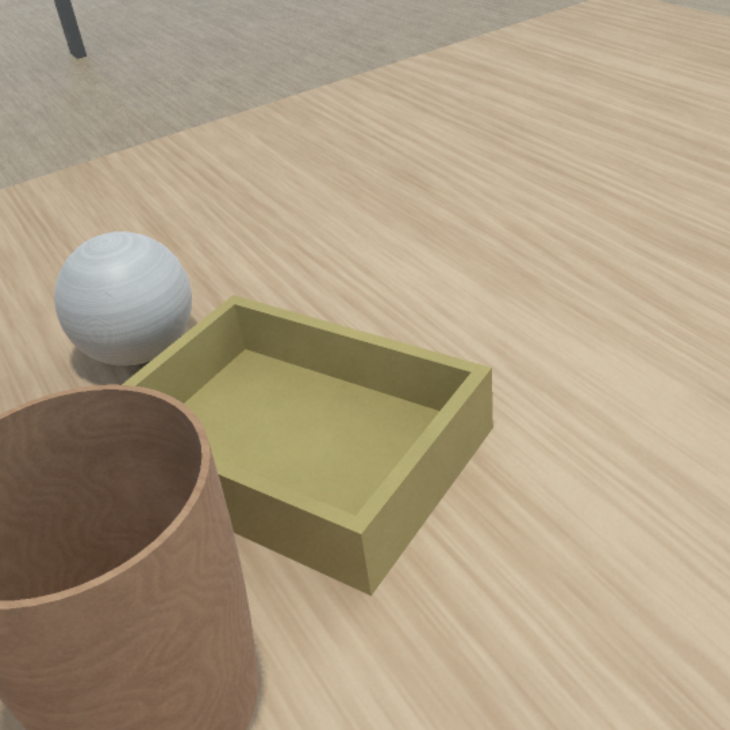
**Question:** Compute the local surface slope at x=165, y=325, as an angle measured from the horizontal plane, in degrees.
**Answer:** 84

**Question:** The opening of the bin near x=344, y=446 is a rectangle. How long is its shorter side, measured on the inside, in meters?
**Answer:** 0.088

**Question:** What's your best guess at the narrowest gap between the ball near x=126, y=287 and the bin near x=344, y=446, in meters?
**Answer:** 0.017

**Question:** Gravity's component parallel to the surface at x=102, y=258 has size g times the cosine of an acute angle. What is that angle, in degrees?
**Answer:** 68

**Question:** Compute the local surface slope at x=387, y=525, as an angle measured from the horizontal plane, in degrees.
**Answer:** 90

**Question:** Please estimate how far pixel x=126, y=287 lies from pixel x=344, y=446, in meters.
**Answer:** 0.128

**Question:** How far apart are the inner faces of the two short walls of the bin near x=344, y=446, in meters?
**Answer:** 0.127

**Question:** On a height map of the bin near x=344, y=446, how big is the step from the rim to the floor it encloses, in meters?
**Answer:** 0.027

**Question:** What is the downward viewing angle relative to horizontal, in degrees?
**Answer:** 37

